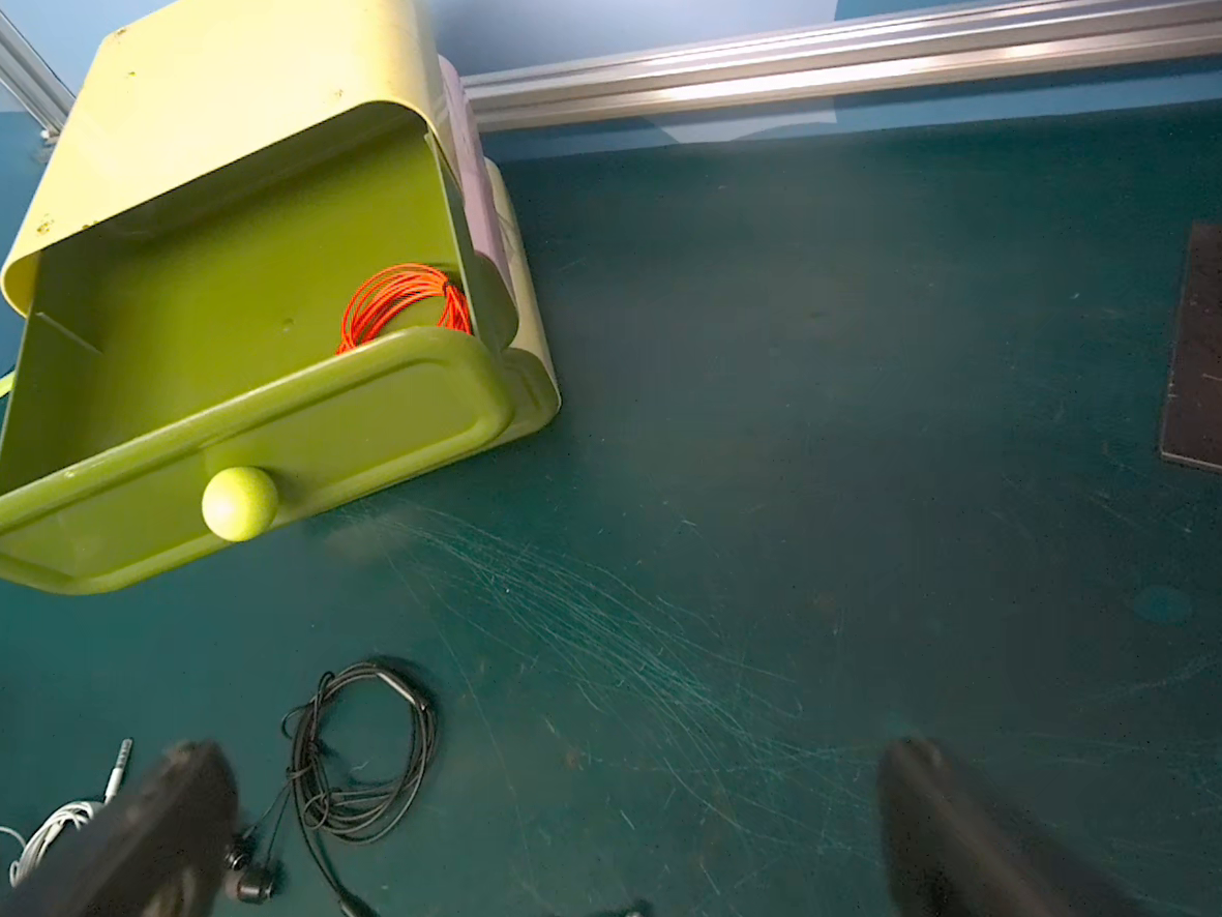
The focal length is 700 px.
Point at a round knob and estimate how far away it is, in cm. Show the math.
Location: (238, 501)
Opposite edges: (202, 504), (277, 504)
Apparent size = 277 − 202 = 75 px
Actual size ≈ 2.4 cm
Distance = focal length × actual size / apparent size = 700 × 2.4 / 75 = 22.4 cm
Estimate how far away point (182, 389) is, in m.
0.322
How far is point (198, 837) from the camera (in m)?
0.090
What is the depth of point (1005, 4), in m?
0.406
